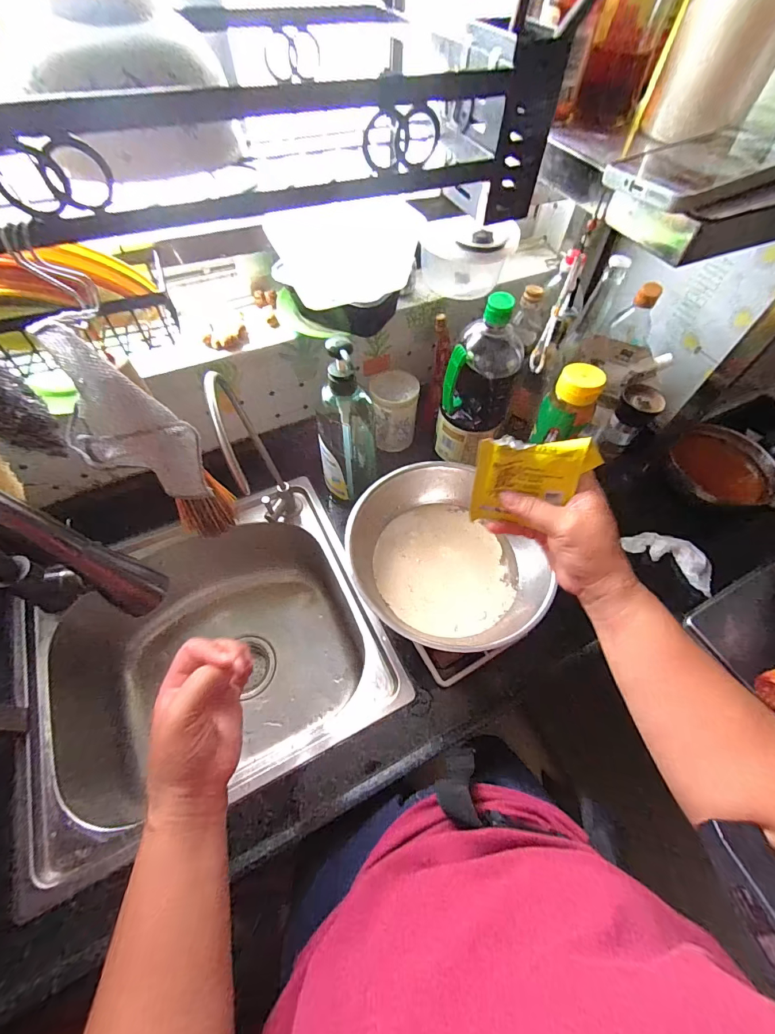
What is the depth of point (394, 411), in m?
0.679
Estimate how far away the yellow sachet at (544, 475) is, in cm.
33.5
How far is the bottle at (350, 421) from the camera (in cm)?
56.6
